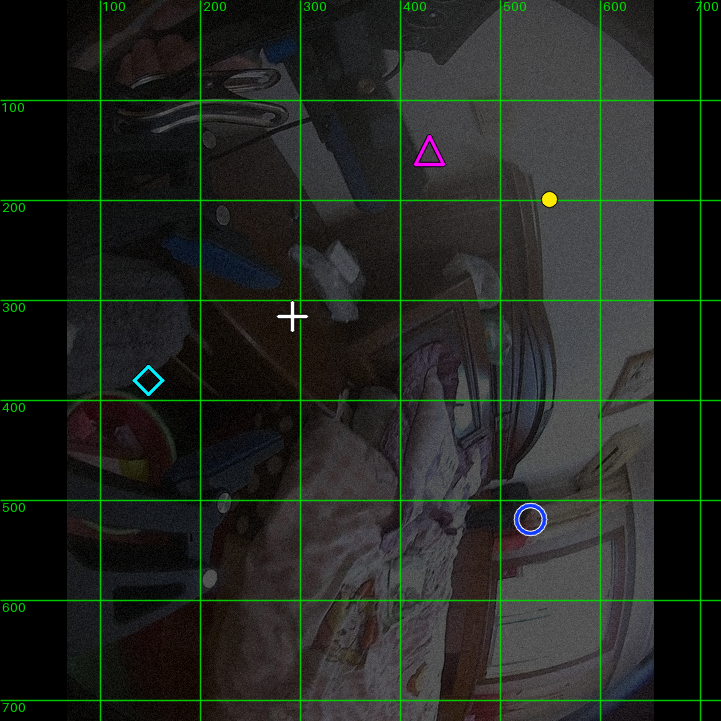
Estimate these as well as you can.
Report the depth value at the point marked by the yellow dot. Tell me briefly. 0.442 meters, roughly.
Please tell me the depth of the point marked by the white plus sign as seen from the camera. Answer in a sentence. It's 0.402 meters away.
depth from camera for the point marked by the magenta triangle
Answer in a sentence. The camera is 0.434 meters from the point marked by the magenta triangle.
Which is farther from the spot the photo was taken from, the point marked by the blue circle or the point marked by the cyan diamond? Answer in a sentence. My answer is the point marked by the blue circle.
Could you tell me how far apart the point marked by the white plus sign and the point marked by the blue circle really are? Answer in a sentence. I'd say 2.884 meters.
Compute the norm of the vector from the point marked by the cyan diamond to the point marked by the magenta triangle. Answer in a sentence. They're about 0.789 meters apart.
